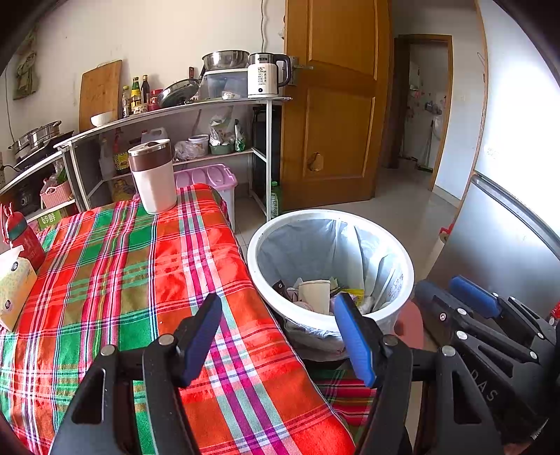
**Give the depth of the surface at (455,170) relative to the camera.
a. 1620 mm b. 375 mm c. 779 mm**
a. 1620 mm

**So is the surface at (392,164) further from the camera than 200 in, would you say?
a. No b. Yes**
a. No

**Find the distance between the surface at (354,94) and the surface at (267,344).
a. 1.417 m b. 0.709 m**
a. 1.417 m

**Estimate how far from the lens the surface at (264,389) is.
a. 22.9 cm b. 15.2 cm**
b. 15.2 cm

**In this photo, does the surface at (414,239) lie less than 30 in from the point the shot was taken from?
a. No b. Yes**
a. No

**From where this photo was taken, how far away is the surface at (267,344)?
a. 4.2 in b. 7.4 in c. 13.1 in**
b. 7.4 in

